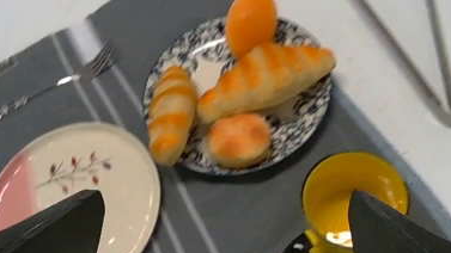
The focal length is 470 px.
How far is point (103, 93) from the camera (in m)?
0.59
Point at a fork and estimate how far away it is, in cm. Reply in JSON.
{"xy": [102, 62], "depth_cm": 61.1}
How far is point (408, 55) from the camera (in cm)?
53.5
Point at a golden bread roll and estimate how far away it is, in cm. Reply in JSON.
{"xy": [274, 72], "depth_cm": 47.2}
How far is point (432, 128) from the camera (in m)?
0.49
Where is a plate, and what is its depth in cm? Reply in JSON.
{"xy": [74, 158], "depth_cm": 54.9}
